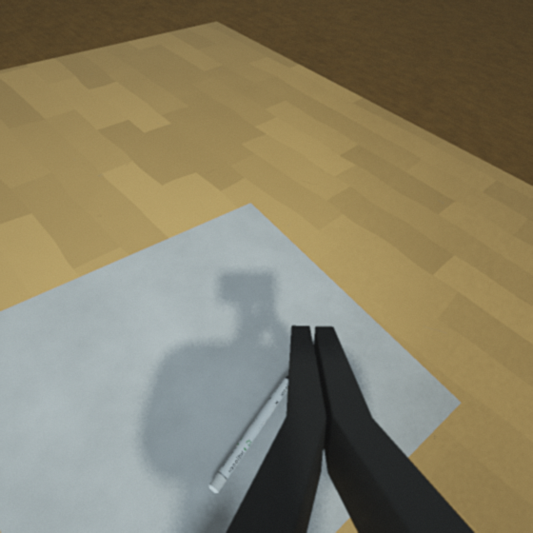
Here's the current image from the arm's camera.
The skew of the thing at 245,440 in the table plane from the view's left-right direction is 56 degrees.
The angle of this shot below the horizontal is 49 degrees.
